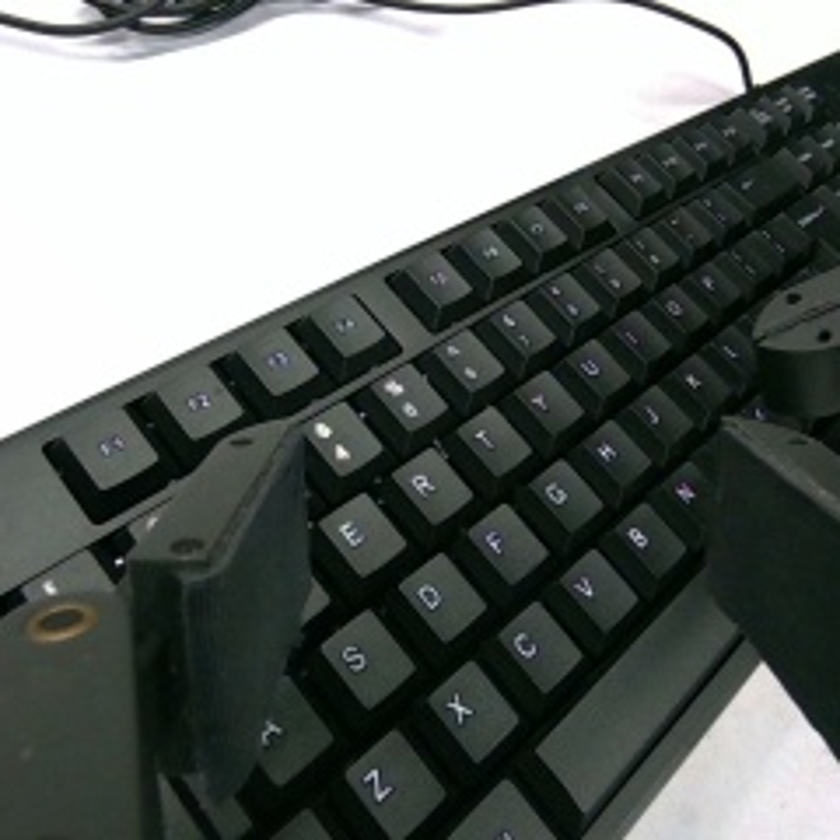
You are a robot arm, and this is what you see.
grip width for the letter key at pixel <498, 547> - 1.7 cm
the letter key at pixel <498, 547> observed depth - 15.5 cm
